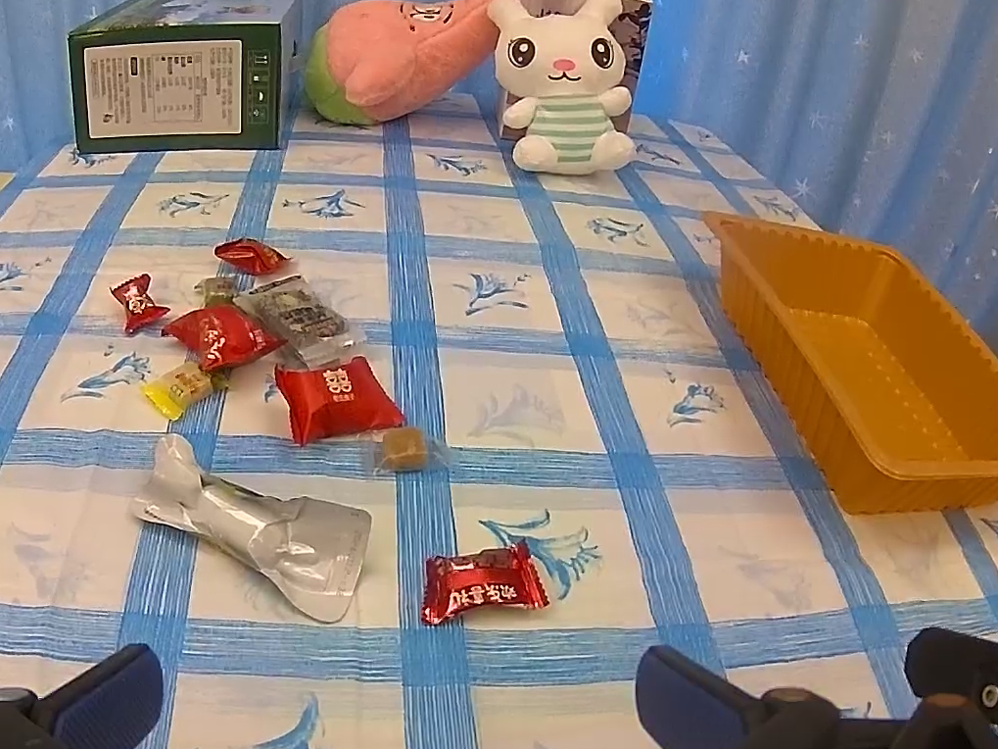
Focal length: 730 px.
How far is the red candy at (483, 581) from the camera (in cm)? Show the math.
Actual span ≈ 5.1 cm
Endpoints: (424, 591), (538, 573)
Span in the image = √((538 − 424)² + (591 − 573)²) = 115 px
Distance = focal length × actual span ÷ span in the image = 730 × 5.1 ÷ 115 = 32.4 cm
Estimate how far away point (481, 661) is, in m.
0.300
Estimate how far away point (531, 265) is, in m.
0.526
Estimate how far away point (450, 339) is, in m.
0.454
